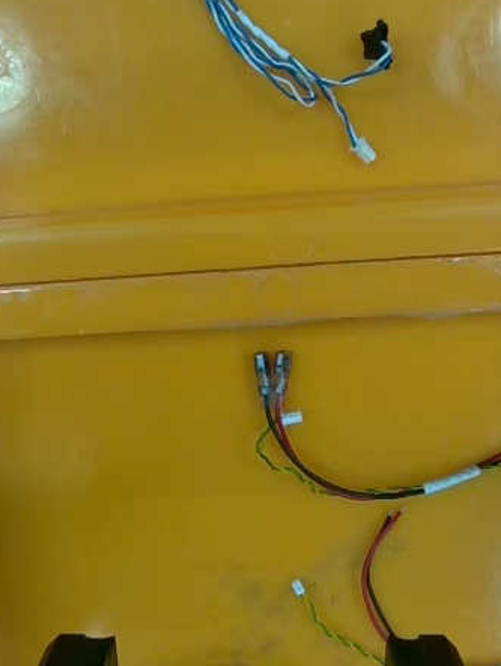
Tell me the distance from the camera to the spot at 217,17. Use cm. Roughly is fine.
about 21 cm
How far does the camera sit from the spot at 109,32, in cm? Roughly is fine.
about 21 cm
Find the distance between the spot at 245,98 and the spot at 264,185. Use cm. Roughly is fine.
about 3 cm
